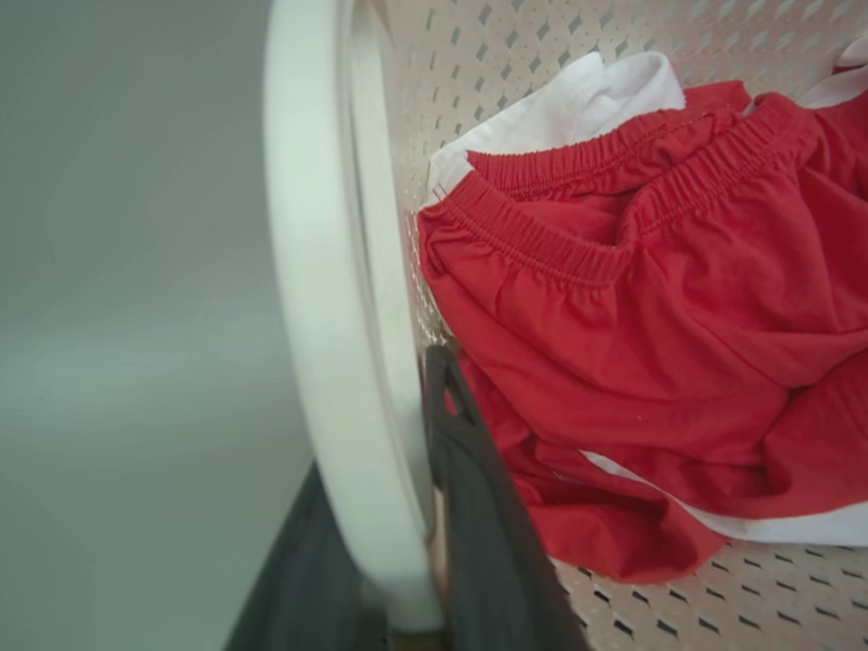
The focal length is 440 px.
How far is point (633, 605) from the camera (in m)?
0.144
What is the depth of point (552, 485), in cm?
18.5
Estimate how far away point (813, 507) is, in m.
0.153
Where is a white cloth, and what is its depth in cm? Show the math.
Location: (577, 99)
Edge pixels: (432, 158), (671, 66)
Size in pixels = sqrt((671 - 432)^2 + (158 - 66)^2) = 256 px
Physical size: about 10.4 cm
Depth = focal length * physical size / size in pixels = 440 * 10.4 / 256 = 17.9 cm
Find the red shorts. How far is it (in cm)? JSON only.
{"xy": [685, 316], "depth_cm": 15.3}
